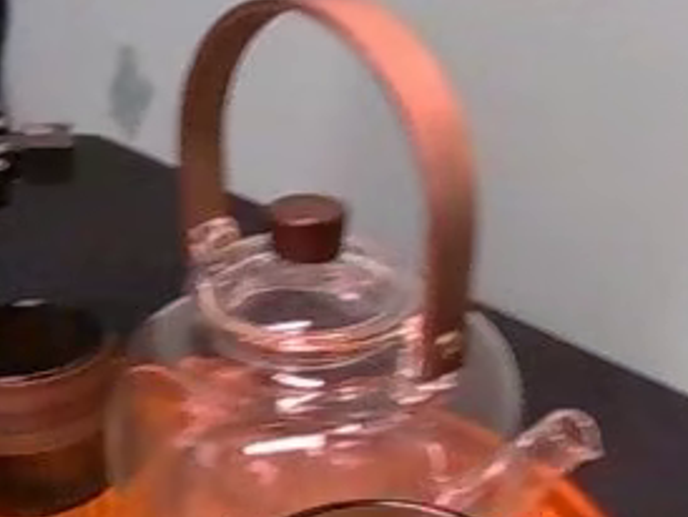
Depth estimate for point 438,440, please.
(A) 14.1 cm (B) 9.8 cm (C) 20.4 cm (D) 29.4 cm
D
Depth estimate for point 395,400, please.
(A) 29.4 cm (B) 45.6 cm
A
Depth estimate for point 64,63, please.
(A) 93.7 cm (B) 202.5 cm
A
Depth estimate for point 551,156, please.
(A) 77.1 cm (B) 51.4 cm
B
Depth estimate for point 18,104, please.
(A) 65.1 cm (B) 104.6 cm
B
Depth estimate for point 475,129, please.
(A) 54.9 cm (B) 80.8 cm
A
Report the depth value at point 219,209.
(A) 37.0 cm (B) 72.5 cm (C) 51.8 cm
A
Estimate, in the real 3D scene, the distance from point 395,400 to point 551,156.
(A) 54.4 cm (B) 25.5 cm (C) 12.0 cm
B
